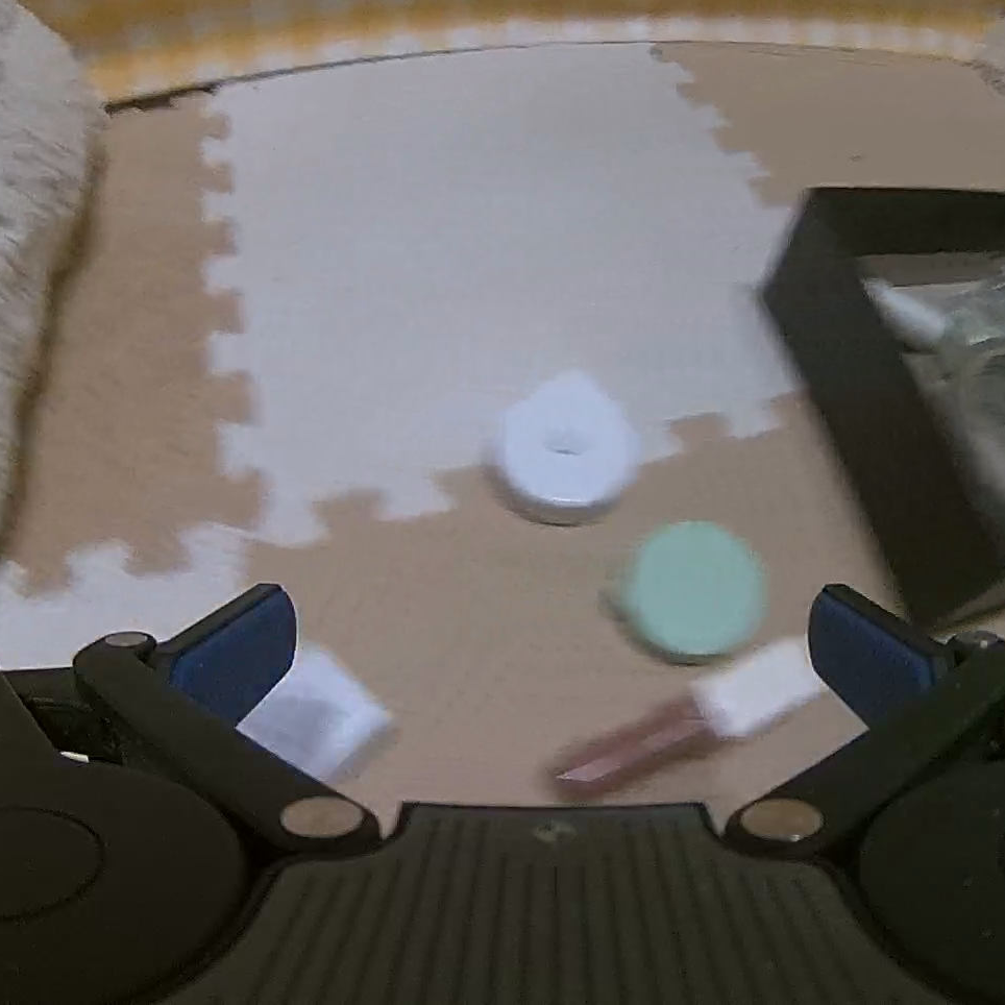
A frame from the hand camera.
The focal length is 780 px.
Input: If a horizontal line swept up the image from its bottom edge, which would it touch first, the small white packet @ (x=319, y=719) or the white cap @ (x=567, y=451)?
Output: the small white packet
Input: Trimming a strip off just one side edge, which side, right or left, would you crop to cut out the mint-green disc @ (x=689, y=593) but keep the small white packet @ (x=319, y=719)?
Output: right
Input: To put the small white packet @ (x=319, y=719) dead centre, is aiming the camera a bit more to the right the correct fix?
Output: no
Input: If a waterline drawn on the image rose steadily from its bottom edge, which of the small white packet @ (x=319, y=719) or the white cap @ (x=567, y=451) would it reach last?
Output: the white cap
